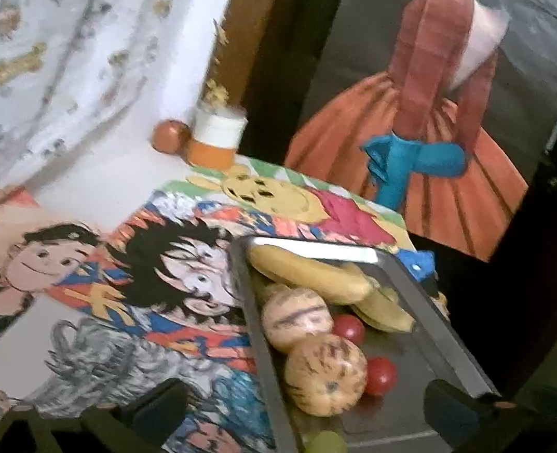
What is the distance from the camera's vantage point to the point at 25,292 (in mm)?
250

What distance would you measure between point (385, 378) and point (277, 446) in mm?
98

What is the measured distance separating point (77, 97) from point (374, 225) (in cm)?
46.8

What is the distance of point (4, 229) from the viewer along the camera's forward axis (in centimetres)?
30.5

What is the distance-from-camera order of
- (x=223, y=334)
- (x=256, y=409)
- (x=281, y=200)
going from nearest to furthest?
(x=256, y=409)
(x=223, y=334)
(x=281, y=200)

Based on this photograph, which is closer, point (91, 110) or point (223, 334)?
point (223, 334)

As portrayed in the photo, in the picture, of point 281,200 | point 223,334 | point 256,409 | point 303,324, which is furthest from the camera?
point 281,200

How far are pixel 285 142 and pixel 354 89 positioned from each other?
20.4 centimetres

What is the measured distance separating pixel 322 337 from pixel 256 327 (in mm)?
65

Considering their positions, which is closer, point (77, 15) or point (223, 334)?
point (223, 334)

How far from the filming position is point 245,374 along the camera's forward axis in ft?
0.809

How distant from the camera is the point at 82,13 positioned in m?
0.317

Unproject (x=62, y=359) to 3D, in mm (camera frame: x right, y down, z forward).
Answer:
(-138, 77, 204)

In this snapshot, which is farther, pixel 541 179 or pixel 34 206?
pixel 541 179

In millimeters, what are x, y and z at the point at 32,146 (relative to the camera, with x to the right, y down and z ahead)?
(-252, -92, 334)

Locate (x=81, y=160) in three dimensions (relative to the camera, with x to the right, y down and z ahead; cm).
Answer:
(-26.7, -9.8, 47.2)

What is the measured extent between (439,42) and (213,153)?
0.572m

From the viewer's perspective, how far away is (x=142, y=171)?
1.765 ft

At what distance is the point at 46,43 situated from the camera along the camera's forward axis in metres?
0.283

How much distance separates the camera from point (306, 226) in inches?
19.01

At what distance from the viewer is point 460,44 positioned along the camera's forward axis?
2.435 ft

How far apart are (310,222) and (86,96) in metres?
0.339

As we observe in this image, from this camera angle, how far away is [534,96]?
2.450 feet
